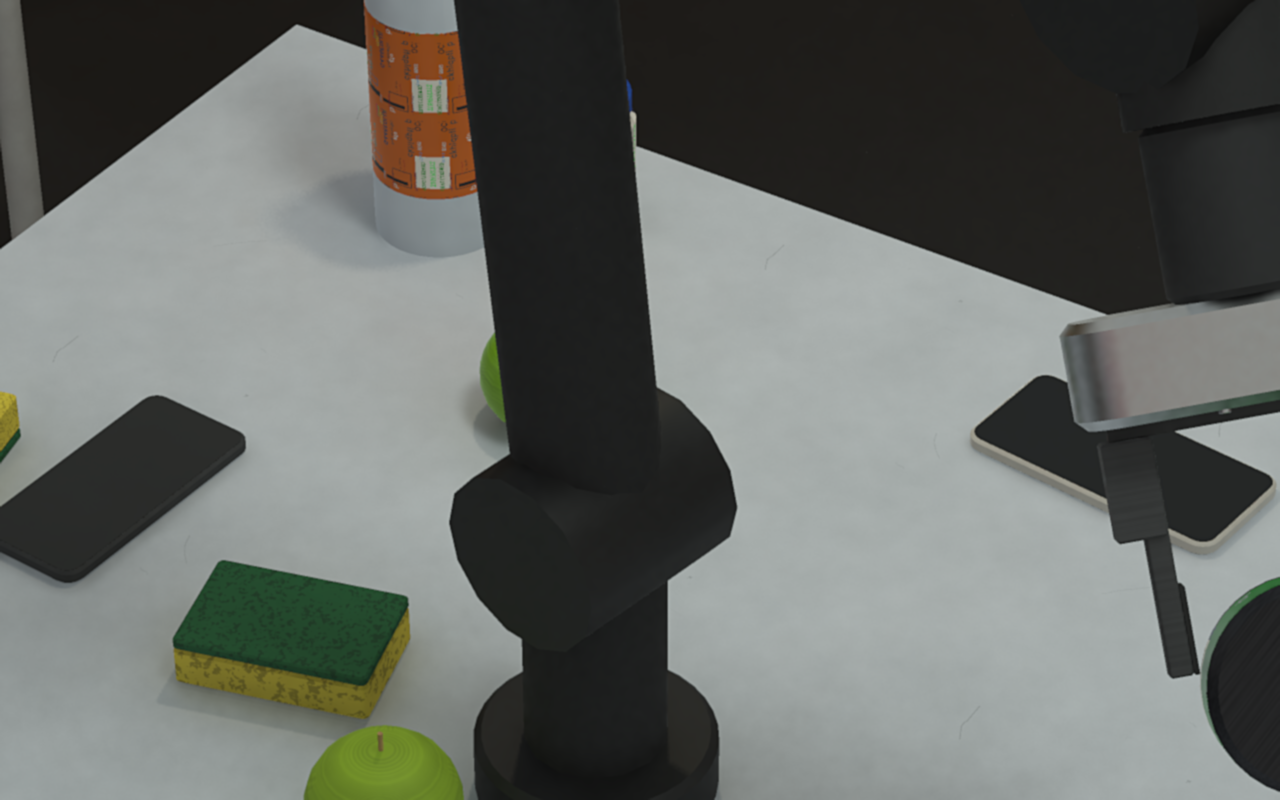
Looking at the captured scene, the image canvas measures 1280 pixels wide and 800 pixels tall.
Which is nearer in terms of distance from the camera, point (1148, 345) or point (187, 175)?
point (1148, 345)

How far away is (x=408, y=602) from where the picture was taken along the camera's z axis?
203.5 centimetres

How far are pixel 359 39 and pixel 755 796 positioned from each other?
1785mm

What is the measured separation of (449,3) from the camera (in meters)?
2.21

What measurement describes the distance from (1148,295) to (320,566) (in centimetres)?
137.4

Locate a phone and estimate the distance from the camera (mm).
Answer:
(115, 487), 2136 mm

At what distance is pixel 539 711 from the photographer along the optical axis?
1.91 m

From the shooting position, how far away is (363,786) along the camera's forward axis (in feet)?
6.14

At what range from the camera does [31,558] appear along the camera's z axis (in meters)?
2.09

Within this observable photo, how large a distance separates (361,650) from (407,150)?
37.8cm

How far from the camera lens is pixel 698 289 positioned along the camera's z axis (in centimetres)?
228.9

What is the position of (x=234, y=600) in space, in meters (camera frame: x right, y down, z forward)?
(-0.202, 0.100, 2.032)

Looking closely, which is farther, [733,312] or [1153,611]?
[733,312]

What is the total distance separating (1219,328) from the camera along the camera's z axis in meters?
1.54

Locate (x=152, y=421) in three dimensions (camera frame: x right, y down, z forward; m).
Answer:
(-0.261, 0.012, 2.181)

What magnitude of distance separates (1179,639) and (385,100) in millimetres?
821

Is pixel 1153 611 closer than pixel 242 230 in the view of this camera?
Yes

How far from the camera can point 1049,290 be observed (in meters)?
3.34
